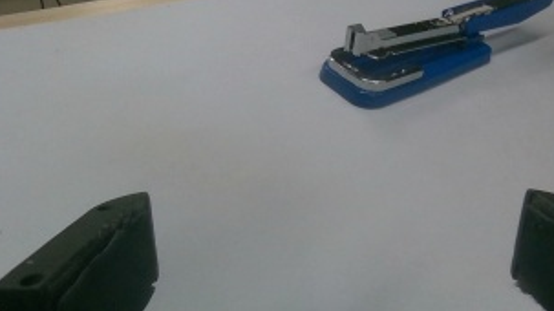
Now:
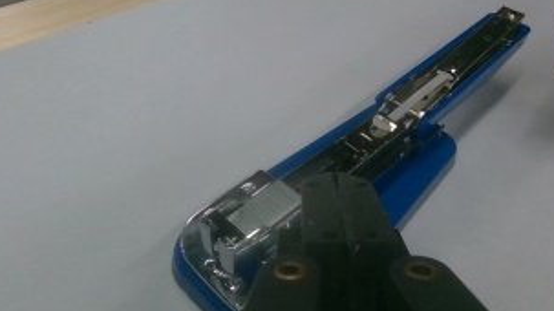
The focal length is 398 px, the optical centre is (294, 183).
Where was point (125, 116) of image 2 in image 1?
[290, 24]
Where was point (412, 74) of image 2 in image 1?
[467, 5]
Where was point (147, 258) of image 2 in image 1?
[305, 73]
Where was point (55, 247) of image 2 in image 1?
[259, 65]
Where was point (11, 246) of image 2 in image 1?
[238, 61]
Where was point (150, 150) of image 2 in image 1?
[305, 38]
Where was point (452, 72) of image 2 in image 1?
[493, 7]
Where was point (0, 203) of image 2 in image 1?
[230, 48]
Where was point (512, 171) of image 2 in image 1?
[529, 70]
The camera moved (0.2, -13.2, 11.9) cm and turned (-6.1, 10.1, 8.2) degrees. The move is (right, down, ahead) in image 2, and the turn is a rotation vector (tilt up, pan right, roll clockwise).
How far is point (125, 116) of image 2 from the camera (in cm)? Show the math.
In image 1: (290, 24)
Lens distortion: small
Corrected for the turn = (290, 24) rotated by (6.1, -10.1, -8.2) degrees = (189, -24)
Disparity in y = -24 − 116 = -140 px
Pixels from centre = -24 − 183 = -207 px
Depth = (focal length × move down − pixels from centre × move ahead) ÷ disparity = (398 × (-13.2) − (-207) × 11.9) ÷ (-140) = (-5253.6 − (-2463.3)) ÷ (-140) = -2790.3 ÷ (-140) = 19.9 cm
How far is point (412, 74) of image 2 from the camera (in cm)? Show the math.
In image 1: (467, 5)
Lens distortion: small
Corrected for the turn = (467, 5) rotated by (6.1, -10.1, -8.2) degrees = (367, -56)
Disparity in y = -56 − 74 = -130 px
Pixels from centre = -56 − 183 = -239 px
Depth = (focal length × move down − pixels from centre × move ahead) ÷ disparity = (398 × (-13.2) − (-239) × 11.9) ÷ (-130) = (-5253.6 − (-2844.1)) ÷ (-130) = -2409.5 ÷ (-130) = 18.5 cm
